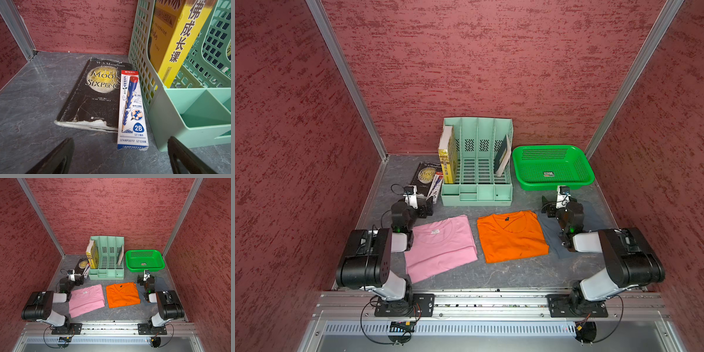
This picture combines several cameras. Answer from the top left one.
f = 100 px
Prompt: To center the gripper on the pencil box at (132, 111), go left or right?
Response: right

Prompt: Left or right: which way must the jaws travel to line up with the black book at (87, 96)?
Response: left

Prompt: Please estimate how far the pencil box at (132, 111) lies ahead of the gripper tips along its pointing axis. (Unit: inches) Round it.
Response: roughly 3 inches

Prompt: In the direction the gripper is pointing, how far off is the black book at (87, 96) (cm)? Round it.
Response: roughly 13 centimetres

